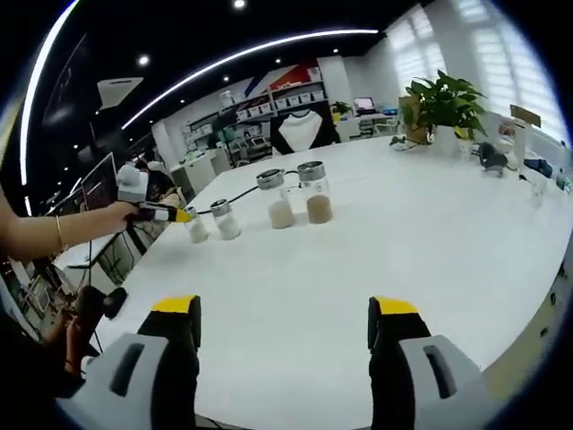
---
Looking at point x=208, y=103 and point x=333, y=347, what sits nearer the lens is point x=333, y=347.
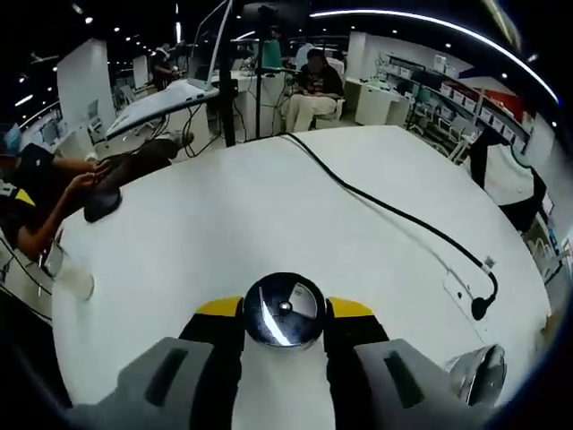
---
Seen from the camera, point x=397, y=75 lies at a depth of 10.5 ft.
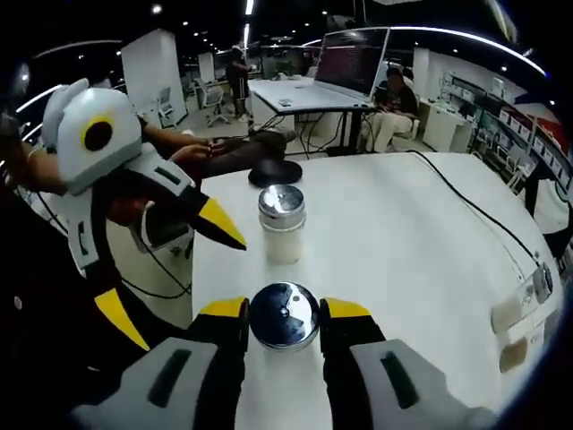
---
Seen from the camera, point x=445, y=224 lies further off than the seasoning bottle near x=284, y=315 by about 0.5 ft.
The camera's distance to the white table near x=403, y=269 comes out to 0.7 ft.
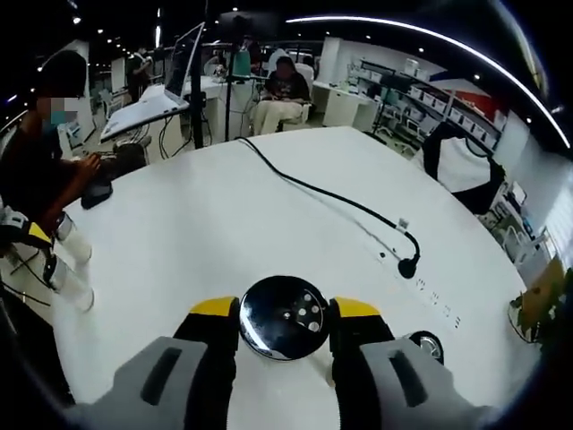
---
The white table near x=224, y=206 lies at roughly 1.0 ft from the camera.
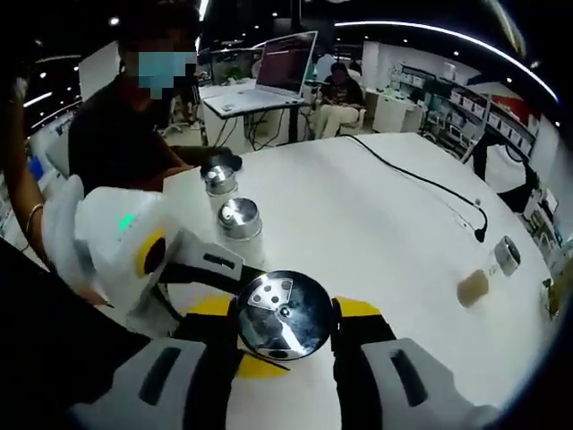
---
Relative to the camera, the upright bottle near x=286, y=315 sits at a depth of 0.3 ft.
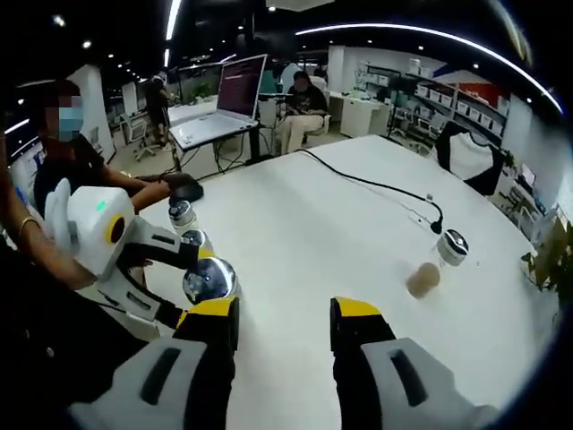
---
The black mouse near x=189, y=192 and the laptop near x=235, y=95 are 1.4 ft apart.
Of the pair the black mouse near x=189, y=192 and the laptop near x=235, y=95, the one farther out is the laptop.
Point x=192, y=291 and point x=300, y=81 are 7.7 ft apart.
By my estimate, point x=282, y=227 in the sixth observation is 1.3 ft from the camera.
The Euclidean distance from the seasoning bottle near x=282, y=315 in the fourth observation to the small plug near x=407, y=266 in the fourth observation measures 0.8 ft.
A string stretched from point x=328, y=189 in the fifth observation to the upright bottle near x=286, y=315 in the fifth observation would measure 1.0 ft.
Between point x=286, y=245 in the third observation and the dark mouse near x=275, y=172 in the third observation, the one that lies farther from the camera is the dark mouse near x=275, y=172 in the third observation.
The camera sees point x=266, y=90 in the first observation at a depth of 14.5 ft.
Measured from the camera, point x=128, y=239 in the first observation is 4.9 ft away.
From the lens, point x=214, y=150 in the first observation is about 12.6 ft away.
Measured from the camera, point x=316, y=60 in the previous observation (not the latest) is 9.6 ft away.
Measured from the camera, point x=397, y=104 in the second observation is 8.3 ft away.
